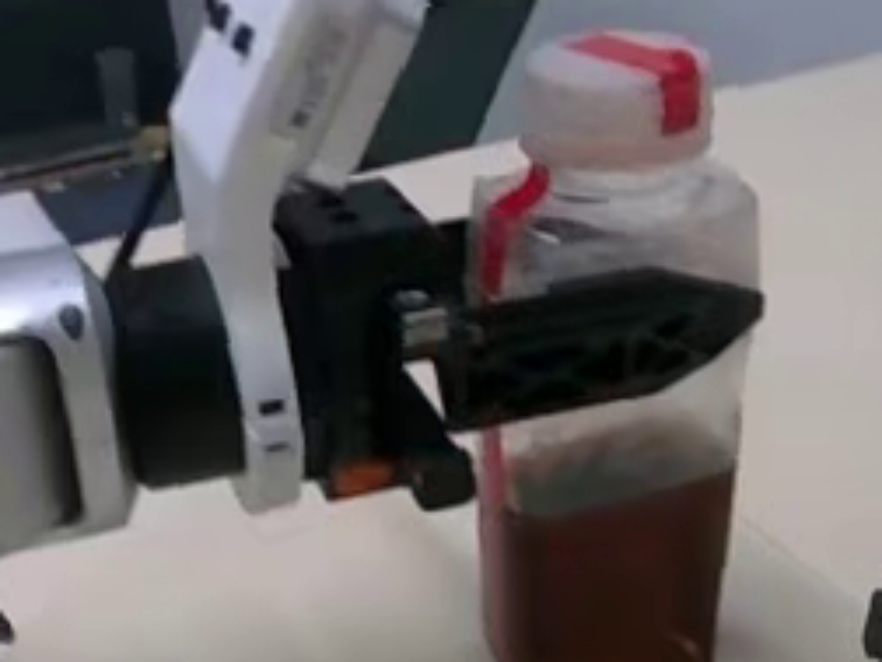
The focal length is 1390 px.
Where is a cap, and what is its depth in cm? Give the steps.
Position in the image: (614, 99)
Edge pixels: (523, 101), (708, 101)
Span in pixels = 708 - 523 = 185 px
Physical span: about 3.9 cm
Distance = focal length * physical span / span in pixels = 1390 * 3.9 / 185 = 29.3 cm
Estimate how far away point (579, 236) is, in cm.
29.6
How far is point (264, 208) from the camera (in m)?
0.270
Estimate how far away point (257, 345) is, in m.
0.277
